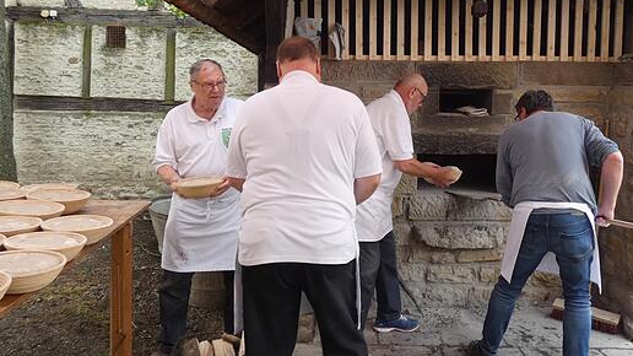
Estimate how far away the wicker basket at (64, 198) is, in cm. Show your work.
Endpoints: (26, 198), (90, 198)
Physical size ≈ 35.8 cm
Size in pixels = 90 − 26 = 64 px
Focal length ≈ 580 px
Depth = focal length × physical size ÷ size in pixels = 580 × 35.8 ÷ 64 = 324.4 cm
